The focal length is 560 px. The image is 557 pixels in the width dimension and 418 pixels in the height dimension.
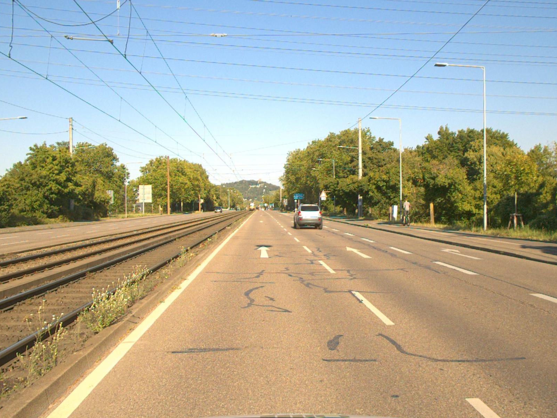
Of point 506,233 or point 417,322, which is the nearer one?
point 417,322

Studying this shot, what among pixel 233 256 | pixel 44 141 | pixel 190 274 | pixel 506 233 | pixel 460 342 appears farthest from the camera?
pixel 44 141

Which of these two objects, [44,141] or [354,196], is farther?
[354,196]

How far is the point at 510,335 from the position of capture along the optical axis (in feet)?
22.2

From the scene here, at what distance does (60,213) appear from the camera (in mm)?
59895

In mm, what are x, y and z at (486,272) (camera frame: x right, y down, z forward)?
(4886, 1419, 13253)

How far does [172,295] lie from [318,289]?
266 cm

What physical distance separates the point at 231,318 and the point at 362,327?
182 centimetres

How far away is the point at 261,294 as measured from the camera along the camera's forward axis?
9.68 m

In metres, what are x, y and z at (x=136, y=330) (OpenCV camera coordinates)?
(-1.73, 1.41, 6.85)

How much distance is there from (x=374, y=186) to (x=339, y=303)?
44.7 metres

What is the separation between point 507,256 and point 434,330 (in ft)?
37.6

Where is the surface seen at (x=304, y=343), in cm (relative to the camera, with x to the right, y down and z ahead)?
(29, 144, 630)

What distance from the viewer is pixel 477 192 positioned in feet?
127

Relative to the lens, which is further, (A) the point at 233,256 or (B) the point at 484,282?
(A) the point at 233,256

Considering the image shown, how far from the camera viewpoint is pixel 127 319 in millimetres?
6866

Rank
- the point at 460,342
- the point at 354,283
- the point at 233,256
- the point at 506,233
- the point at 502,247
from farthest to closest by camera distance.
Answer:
the point at 506,233, the point at 502,247, the point at 233,256, the point at 354,283, the point at 460,342

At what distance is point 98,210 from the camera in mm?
79015

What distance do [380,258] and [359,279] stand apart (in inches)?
199

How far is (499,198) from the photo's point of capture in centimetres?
3550

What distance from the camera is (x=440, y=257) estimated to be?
55.2 ft

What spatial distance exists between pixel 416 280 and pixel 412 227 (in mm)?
24166

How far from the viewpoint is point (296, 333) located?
679 cm
